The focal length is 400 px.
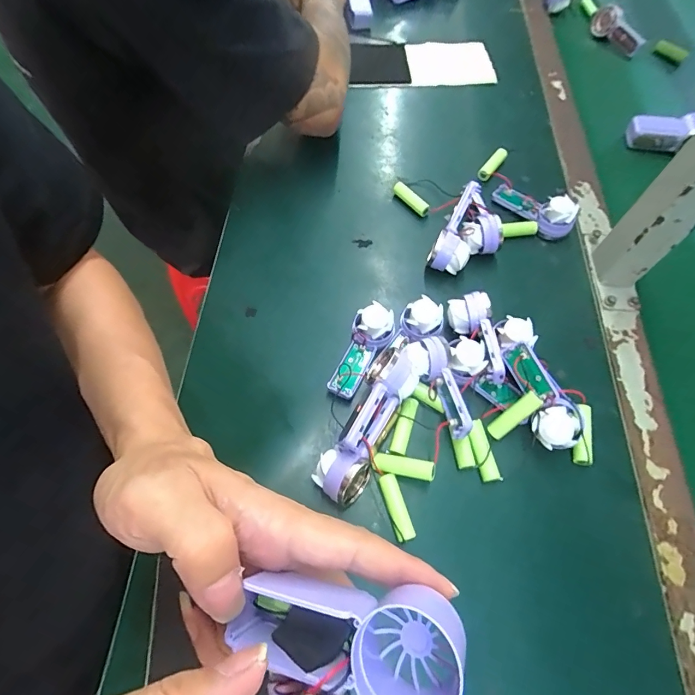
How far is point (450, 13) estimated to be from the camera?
776mm

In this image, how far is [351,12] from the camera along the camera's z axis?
69.2 centimetres

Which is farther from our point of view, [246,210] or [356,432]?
[246,210]

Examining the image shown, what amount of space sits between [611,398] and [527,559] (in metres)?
0.17

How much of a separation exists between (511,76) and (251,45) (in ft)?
1.40

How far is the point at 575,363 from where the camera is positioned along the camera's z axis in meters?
0.39

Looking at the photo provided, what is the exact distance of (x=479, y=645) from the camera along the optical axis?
289mm

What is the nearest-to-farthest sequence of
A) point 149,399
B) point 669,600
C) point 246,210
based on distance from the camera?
point 149,399, point 669,600, point 246,210

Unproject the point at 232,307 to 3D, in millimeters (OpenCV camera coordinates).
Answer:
(-118, -41, 414)

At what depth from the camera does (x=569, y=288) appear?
42.2cm

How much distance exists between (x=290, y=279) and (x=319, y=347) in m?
0.10

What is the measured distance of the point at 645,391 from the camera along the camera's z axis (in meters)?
0.37

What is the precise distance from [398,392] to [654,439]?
231 millimetres

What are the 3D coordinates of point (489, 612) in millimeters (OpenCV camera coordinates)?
(106, 198, 300)

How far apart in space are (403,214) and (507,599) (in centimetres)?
39.5

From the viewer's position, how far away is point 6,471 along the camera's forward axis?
0.820 feet

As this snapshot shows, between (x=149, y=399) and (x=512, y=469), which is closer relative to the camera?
(x=149, y=399)

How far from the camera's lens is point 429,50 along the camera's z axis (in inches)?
26.51

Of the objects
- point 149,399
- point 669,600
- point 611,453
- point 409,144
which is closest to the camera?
point 149,399

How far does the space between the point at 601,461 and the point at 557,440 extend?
0.220 feet

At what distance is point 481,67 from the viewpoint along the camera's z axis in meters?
0.65

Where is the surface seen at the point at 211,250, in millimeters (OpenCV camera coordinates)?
(-236, -168, 701)
